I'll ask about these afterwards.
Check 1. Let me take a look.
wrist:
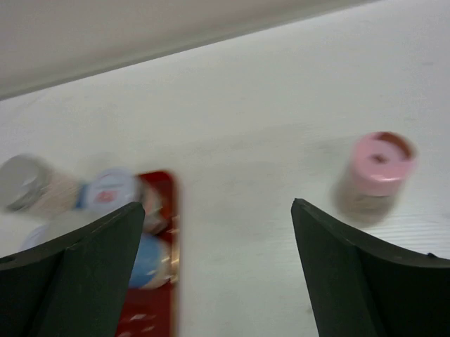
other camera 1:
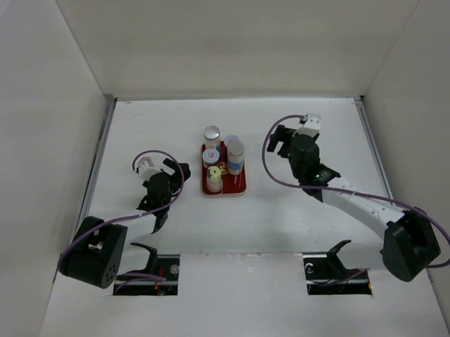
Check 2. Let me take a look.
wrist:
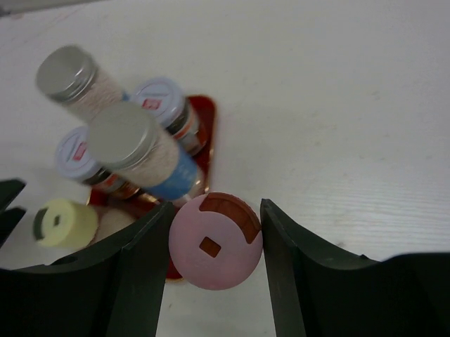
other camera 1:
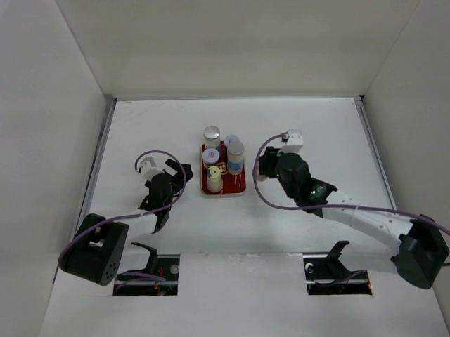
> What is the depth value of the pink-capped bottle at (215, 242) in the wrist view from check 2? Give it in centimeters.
13.1 cm.
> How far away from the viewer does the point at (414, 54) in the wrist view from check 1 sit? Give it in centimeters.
37.6 cm.
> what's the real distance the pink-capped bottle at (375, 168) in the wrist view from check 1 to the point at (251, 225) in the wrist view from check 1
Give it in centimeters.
16.3 cm.
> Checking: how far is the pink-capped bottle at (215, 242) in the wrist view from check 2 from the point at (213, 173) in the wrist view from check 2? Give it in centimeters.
22.8 cm.
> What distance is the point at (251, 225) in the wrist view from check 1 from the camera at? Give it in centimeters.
34.4 cm.
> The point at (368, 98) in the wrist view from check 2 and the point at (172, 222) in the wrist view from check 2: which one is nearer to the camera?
The point at (172, 222) in the wrist view from check 2.
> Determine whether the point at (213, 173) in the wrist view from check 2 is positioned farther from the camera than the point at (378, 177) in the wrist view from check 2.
Yes.
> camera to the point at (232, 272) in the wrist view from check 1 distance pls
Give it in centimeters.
32.7 cm.
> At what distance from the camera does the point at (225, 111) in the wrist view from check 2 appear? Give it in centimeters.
38.4 cm.
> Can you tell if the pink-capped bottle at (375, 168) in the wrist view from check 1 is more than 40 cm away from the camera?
No.
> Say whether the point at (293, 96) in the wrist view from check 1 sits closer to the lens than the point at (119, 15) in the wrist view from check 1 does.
Yes.
